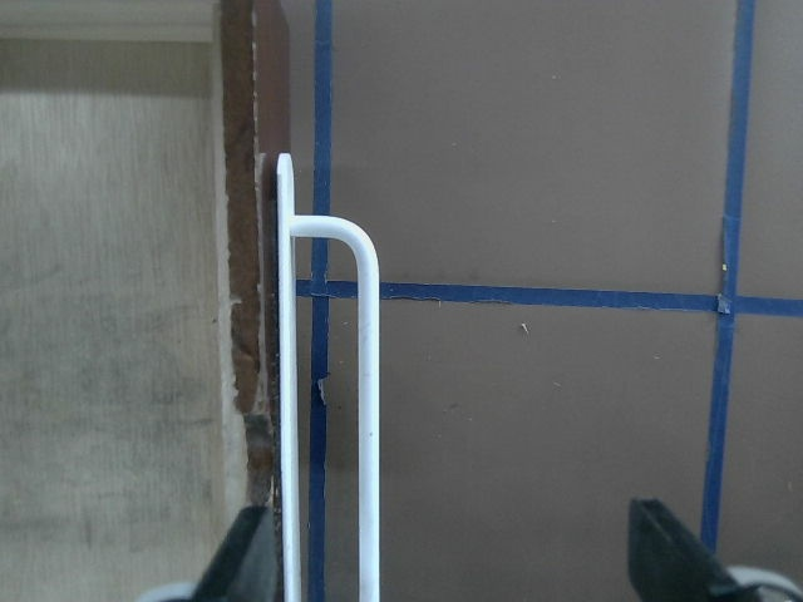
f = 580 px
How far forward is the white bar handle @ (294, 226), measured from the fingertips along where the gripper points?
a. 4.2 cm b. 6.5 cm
a
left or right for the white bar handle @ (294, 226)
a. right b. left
b
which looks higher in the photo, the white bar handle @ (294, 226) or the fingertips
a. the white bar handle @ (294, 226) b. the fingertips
a
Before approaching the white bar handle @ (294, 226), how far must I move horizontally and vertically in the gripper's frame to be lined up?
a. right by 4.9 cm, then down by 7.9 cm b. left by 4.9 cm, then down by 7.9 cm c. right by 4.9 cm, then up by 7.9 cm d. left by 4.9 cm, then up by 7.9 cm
d
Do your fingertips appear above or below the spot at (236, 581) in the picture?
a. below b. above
b
